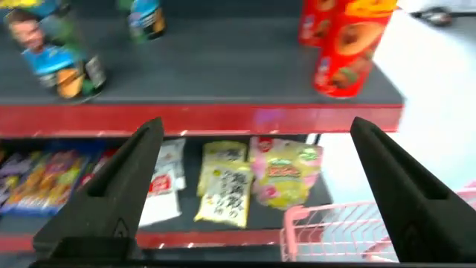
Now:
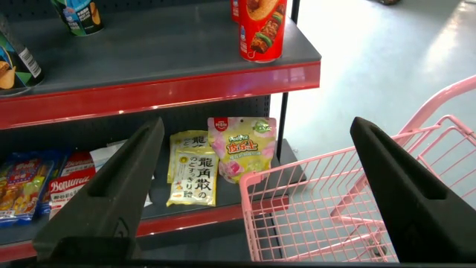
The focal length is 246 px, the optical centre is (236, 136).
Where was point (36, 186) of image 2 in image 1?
[71, 177]
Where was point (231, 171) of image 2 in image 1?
[266, 194]
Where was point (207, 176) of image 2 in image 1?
[240, 195]
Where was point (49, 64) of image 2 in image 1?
[110, 70]
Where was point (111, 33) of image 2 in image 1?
[171, 42]
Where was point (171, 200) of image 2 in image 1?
[200, 215]
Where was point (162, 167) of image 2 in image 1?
[193, 177]
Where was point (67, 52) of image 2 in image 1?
[127, 59]
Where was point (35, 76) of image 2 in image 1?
[98, 85]
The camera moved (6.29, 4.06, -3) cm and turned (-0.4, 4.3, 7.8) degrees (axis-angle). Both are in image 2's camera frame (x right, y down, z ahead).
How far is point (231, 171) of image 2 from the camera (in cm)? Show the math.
Same point in image 1: (266, 194)
Lens distortion: small
Without the rotation = (266, 194) rotated by (0.4, -4.3, -7.8) degrees = (255, 188)
Disparity in x = 255 - 231 = 24 px
Pixels from centre = 255 - 236 = 19 px
Depth = (focal length × move right - pixels from centre × move ahead) / disparity = (246 × 6.29 - 19 × (-3)) / 24 = (1547.34 - (-57)) / 24 = 1604.34 / 24 = 66.8 cm
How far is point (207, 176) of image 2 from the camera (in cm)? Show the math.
Same point in image 1: (240, 195)
Lens distortion: small
Without the rotation = (240, 195) rotated by (0.4, -4.3, -7.8) degrees = (229, 193)
Disparity in x = 229 - 207 = 22 px
Pixels from centre = 229 - 236 = -7 px
Depth = (focal length × move right - pixels from centre × move ahead) / disparity = (246 × 6.29 - (-7) × (-3)) / 22 = (1547.34 - 21) / 22 = 1526.34 / 22 = 69.4 cm
